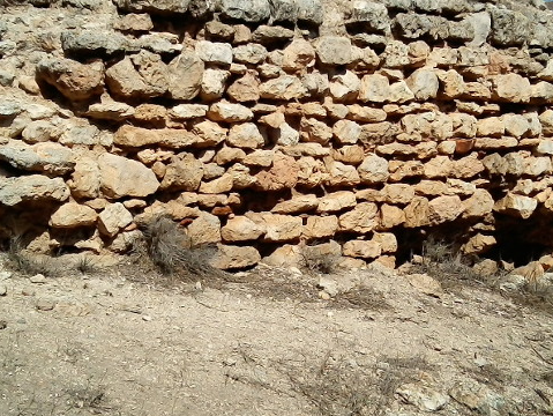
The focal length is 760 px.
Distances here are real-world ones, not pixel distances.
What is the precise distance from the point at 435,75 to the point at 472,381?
280cm

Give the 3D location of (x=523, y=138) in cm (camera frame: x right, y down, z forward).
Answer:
(225, -64, 689)

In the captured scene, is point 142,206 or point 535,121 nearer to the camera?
point 142,206

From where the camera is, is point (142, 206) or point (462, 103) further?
point (462, 103)

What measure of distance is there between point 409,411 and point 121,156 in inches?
101

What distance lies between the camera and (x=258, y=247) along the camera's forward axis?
19.4 feet

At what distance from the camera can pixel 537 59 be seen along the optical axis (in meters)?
6.96

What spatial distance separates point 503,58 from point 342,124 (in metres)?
1.81

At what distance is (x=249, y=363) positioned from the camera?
4231 mm

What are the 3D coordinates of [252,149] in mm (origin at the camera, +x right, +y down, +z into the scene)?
(-179, -434, 5651)

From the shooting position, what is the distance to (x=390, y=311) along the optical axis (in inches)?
216

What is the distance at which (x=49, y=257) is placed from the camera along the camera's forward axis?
5150mm

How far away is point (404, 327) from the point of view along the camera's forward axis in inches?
205

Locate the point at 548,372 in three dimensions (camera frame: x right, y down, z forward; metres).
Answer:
(1.73, 1.04, 4.86)

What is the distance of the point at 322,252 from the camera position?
239 inches

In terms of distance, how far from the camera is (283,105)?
5771 millimetres

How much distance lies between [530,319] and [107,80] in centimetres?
363

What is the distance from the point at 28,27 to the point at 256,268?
7.89ft

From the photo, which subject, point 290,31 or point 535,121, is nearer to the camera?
point 290,31

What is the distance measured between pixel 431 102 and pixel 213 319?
9.44 ft

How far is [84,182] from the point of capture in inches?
201
